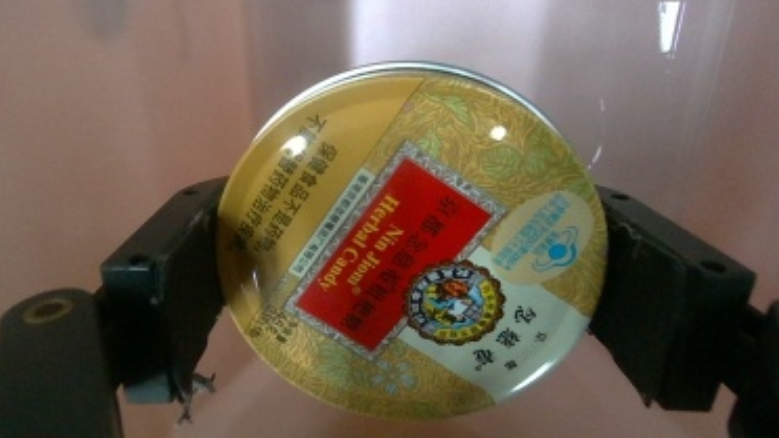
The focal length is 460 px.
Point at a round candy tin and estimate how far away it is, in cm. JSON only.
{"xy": [415, 237], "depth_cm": 7.8}
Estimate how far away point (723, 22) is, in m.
0.126
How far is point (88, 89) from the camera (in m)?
0.169
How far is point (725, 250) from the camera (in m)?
0.148
